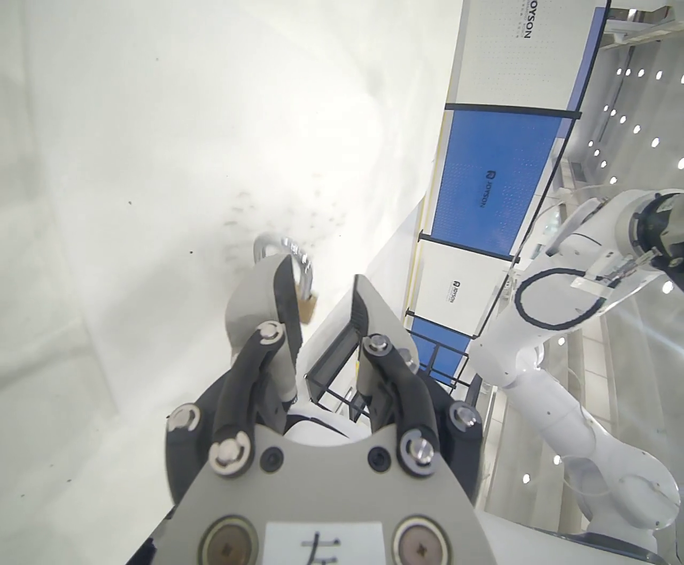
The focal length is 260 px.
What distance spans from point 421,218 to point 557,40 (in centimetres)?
193.9

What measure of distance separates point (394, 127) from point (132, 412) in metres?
0.346

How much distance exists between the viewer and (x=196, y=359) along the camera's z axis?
16.2 cm

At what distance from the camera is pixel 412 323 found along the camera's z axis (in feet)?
14.818

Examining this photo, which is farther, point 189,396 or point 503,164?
point 503,164

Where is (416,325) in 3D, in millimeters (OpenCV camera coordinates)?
(1474, 755, 4506)

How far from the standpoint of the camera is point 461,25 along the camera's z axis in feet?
6.547

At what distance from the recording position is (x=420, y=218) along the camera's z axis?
321.4 centimetres

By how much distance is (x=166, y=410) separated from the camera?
0.156 m

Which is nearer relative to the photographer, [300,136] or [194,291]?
[194,291]

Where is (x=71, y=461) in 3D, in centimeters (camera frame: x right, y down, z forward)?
(-12.9, 8.8, 11.3)

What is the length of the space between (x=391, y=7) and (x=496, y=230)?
3.205 meters

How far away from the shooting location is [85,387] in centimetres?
11.0

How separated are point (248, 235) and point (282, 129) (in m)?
0.068

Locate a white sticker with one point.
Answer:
[324, 547]

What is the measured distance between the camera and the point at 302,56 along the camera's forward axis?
5.80 inches

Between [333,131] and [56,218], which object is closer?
[56,218]

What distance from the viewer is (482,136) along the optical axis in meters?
2.400
